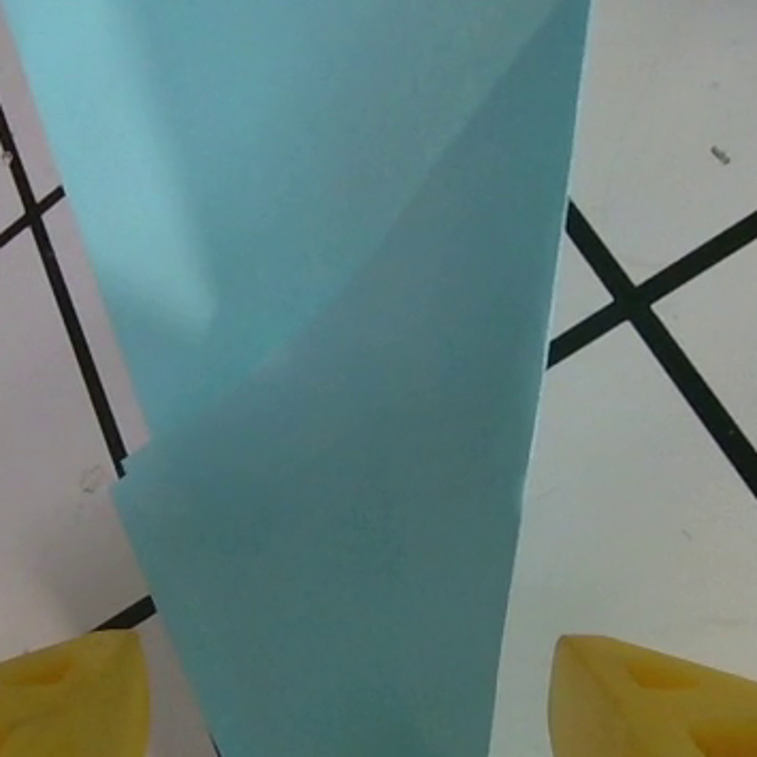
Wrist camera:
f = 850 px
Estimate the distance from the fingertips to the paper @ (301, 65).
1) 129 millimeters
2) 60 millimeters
1)
